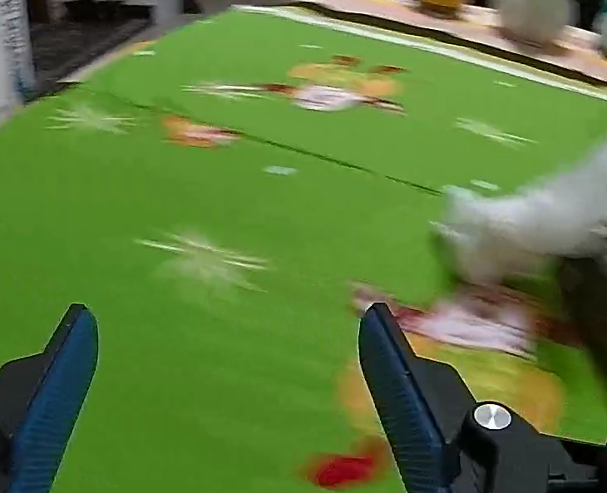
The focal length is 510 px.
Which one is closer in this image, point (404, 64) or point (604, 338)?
point (604, 338)

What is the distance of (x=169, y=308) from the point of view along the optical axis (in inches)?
9.36

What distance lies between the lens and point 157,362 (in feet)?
0.700

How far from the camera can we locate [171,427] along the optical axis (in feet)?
0.624

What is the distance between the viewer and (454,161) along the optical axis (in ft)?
1.229

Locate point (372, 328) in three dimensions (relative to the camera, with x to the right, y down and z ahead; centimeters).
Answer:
(1.5, 1.8, 10.8)

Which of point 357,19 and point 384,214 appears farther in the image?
point 357,19

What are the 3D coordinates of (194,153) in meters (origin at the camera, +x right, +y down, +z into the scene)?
(-0.076, -0.065, 0.348)

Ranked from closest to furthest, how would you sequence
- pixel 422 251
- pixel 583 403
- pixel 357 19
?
pixel 583 403 → pixel 422 251 → pixel 357 19

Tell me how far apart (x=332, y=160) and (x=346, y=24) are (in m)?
0.354

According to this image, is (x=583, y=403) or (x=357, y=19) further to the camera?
(x=357, y=19)

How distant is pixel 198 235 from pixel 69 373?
19.3 centimetres

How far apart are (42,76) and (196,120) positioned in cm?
232.7

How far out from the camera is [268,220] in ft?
0.979

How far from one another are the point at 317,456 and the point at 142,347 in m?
0.090

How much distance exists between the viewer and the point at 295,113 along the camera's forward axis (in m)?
0.408

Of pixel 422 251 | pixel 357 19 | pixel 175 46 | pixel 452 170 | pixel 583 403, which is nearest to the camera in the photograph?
pixel 583 403

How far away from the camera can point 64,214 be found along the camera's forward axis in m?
0.283

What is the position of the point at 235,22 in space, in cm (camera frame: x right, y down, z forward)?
(-8.1, -28.1, 59.7)

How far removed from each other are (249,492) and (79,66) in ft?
8.720

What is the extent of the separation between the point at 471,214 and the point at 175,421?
0.182 m

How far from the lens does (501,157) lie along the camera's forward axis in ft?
1.269

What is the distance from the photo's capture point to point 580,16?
1.919m
